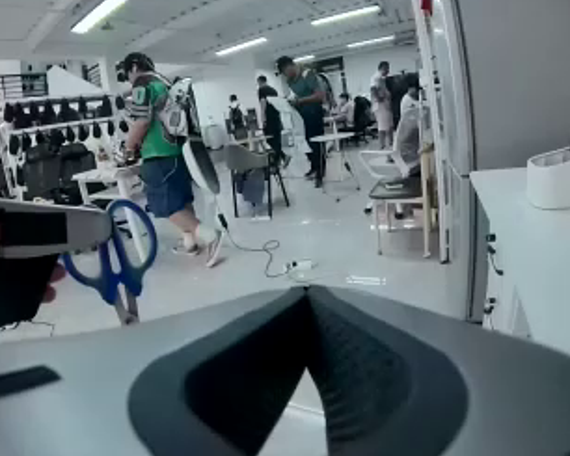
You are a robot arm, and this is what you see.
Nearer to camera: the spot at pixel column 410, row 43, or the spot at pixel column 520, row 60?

The spot at pixel column 520, row 60

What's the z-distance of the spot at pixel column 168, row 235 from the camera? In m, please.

Approx. 2.74 metres

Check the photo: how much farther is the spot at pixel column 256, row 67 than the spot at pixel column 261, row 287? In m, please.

Approx. 2.20 metres

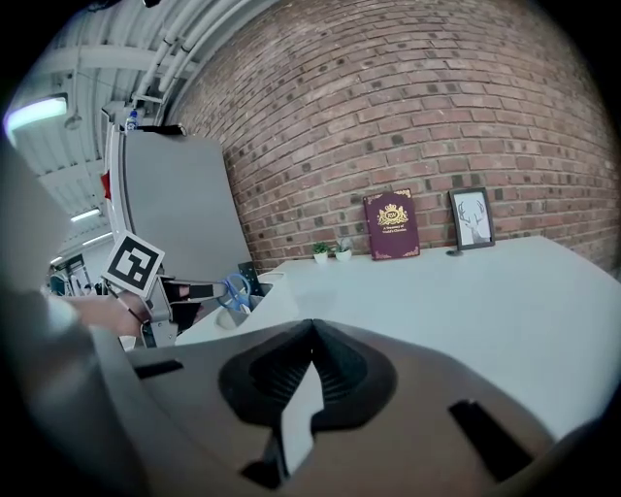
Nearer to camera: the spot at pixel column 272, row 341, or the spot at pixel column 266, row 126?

The spot at pixel column 272, row 341

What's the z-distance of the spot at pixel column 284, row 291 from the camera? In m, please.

Approx. 0.30 metres

